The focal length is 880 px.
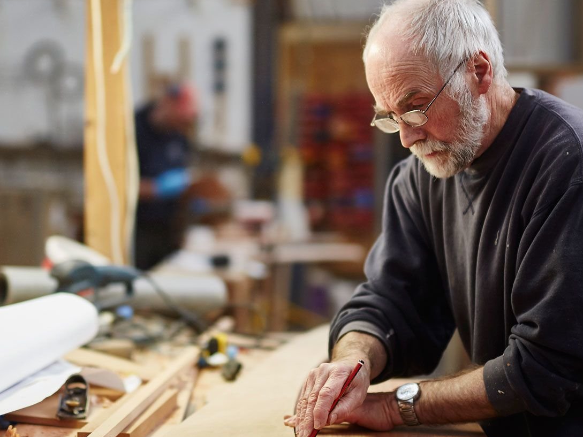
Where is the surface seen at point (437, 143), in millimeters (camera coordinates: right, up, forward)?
(308, 159, 1858)

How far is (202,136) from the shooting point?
25.4 ft

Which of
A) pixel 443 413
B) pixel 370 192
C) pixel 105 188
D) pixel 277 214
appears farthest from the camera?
pixel 370 192

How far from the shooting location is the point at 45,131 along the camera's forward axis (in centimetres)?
754

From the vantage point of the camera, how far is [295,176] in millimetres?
7835

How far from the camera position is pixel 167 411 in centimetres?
202

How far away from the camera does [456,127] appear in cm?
182

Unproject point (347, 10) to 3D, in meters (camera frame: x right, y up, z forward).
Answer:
(0.70, 2.58, 11.05)

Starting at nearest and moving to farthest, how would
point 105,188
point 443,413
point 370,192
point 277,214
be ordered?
point 443,413 → point 105,188 → point 277,214 → point 370,192

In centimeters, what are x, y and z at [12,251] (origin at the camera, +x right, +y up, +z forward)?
(-185, -22, 591)

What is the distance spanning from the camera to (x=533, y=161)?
1743mm

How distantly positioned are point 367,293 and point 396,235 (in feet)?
0.57

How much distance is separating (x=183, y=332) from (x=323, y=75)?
25.3 feet

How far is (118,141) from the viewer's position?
124 inches

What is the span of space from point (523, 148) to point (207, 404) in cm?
88

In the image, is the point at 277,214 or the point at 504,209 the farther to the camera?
the point at 277,214

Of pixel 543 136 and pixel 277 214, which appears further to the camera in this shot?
pixel 277 214

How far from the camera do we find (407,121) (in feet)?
6.08

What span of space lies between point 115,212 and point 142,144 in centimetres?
368

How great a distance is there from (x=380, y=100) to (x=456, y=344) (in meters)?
2.18

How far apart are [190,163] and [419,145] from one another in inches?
235

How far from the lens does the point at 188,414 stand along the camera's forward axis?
206cm

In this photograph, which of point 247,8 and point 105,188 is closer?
point 105,188
